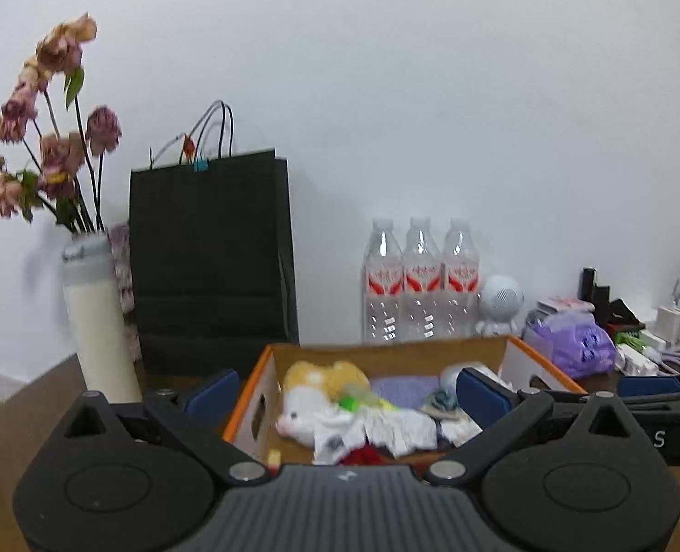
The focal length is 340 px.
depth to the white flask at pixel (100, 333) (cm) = 27.5
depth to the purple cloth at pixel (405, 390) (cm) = 38.2
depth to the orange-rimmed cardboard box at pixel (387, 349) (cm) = 42.5
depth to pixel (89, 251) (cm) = 26.4
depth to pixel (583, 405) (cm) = 8.0
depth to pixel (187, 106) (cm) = 52.4
